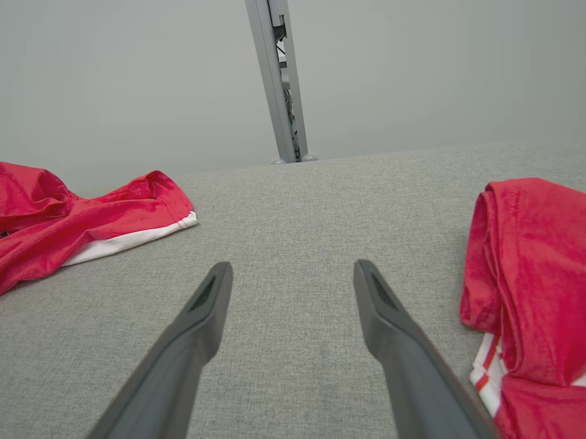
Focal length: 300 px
So how much further back is point 171,194 than point 488,197, then, in centimeters? Write numbers in words.
Thirteen centimetres.
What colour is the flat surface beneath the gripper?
The surface is grey.
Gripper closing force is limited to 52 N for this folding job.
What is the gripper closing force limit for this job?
52 N
How far off is the grey post at 279,78 from whoever took this picture, in centimeters? Write numbers in words.
Sixty centimetres.
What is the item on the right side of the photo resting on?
The cloth item on the right is resting on the flat, fabric-like surface.
does the camera sit more than 40 centimetres from the garment at 32,213
Write 1 for yes and 0 for no.
0
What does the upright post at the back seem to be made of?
It seems to be made of metal.
